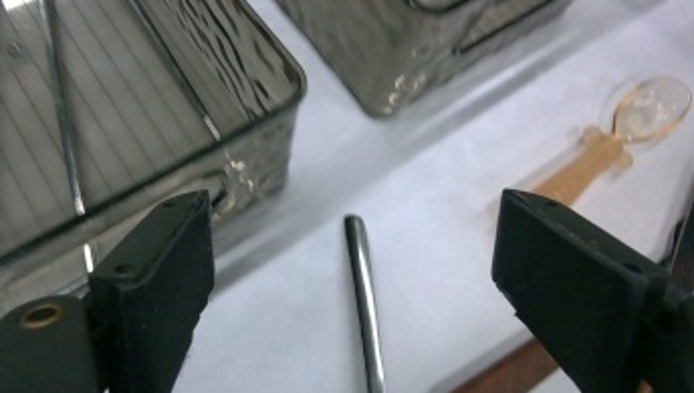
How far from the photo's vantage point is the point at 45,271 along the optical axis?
0.396ft

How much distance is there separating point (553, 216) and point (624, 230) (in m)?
0.167

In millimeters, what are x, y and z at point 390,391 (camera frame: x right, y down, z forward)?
(17, 79, 178)

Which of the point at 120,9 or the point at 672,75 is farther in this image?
the point at 672,75

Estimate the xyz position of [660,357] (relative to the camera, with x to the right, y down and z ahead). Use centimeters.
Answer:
(4.5, 2.3, 6.6)

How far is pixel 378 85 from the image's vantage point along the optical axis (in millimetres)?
197

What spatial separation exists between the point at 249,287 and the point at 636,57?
25.5 cm

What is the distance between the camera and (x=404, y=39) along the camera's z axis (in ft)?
0.536

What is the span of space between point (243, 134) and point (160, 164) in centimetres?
8.7

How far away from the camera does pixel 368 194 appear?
206 mm

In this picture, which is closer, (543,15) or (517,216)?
(517,216)

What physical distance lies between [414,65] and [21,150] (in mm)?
175

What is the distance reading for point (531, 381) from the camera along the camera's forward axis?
180 millimetres

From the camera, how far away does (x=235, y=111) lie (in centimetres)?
20.8

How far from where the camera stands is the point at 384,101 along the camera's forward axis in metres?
0.204

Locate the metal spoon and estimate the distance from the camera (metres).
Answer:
(368, 347), 0.182 metres

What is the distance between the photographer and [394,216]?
205 millimetres
